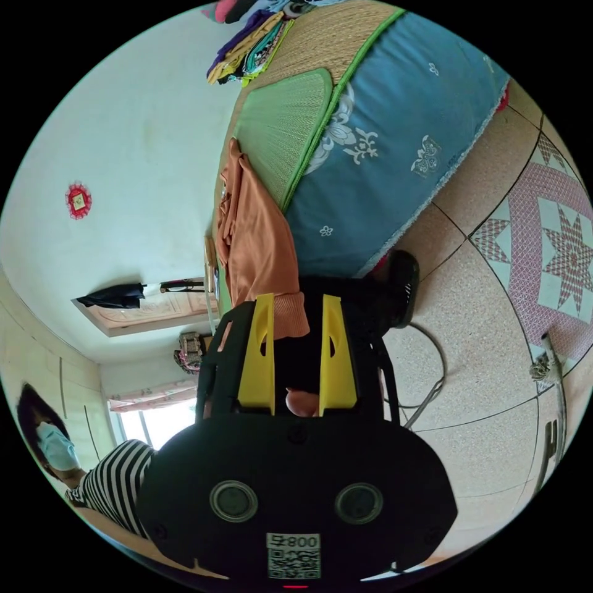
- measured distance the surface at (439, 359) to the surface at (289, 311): 39 in.
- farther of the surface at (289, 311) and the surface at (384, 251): The surface at (384, 251).
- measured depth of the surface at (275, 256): 14 in.
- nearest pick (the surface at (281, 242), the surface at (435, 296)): The surface at (281, 242).
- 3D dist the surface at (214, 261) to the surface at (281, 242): 64 in.
